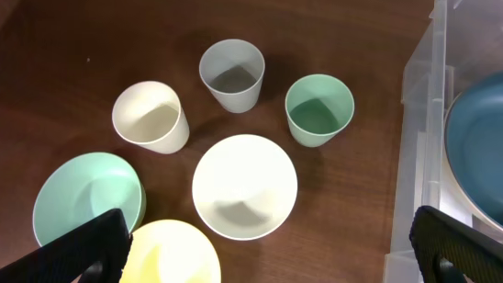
**Question:** Operator question: how far should I jog the arm left/right and up/down to center on the yellow bowl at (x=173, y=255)? Give it in inches.
**Answer:** 4.7 inches left and 9.1 inches down.

**Question:** what is distance of the white cup at (x=149, y=118) to the camera
Give it in inches.
**Answer:** It's roughly 15.2 inches from the lens.

**Question:** In which direction and by how much should the end effector translate sideways to align with the white cup at (x=149, y=118)? Give it in inches.
**Answer:** Approximately 6.3 inches left.

**Question:** Does the green cup at (x=320, y=99) appear on the right-hand side relative to the gripper?
**Answer:** yes

